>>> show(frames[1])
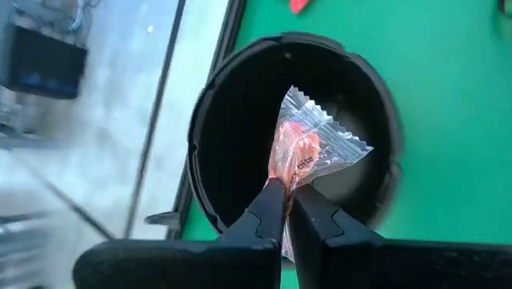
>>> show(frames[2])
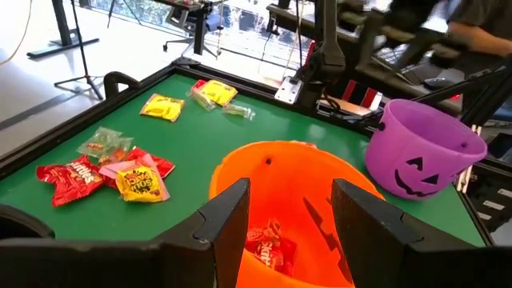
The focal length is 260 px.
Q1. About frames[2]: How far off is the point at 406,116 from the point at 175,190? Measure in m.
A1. 0.46 m

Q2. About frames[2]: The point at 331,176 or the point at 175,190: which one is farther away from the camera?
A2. the point at 175,190

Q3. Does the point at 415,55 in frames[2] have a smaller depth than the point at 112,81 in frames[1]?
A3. yes

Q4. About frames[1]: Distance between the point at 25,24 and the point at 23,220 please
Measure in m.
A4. 2.15 m

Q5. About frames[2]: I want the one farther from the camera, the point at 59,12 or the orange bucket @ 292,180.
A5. the point at 59,12

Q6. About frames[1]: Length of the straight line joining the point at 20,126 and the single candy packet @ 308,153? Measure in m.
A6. 3.58 m

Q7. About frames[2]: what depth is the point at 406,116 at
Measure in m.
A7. 0.52 m

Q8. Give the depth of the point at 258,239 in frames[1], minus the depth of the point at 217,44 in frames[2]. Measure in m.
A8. -3.14 m

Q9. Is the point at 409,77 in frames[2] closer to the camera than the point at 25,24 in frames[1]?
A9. yes

